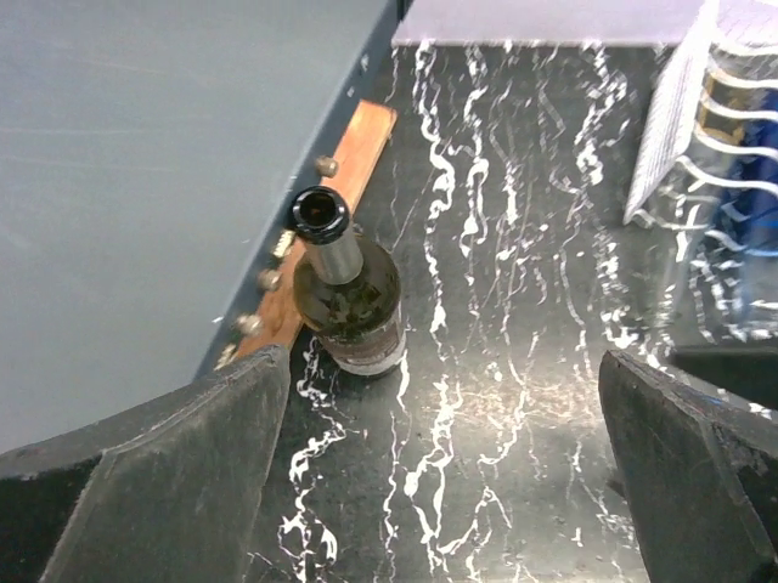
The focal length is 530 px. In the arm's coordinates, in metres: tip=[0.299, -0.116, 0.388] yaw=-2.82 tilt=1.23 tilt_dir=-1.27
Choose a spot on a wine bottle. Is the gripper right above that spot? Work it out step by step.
Wine bottle: pixel (347, 272)
Going straight down, the gripper lands at: (424, 450)
Gap right in the image ≈ -0.048 m
Gap up in the image ≈ 0.083 m
Image right, in the arm's axes = (cos(yaw), sin(yaw)) = (cos(-2.82), sin(-2.82)) = (-0.949, -0.316)
Image up, in the arm's axes = (-sin(yaw), cos(yaw)) = (0.316, -0.949)
Move = gap right × image right + gap up × image up = -0.048 × (-0.949, -0.316) + 0.083 × (0.316, -0.949) = (0.072, -0.064) m
Goal = tip + move = (0.299, -0.116) + (0.072, -0.064) = (0.371, -0.180) m
Distance to move = √(0.072² + (-0.064)²) = 0.096 m
Lined up (within 0.02 m)? 0.096 ≥ 0.02, so no
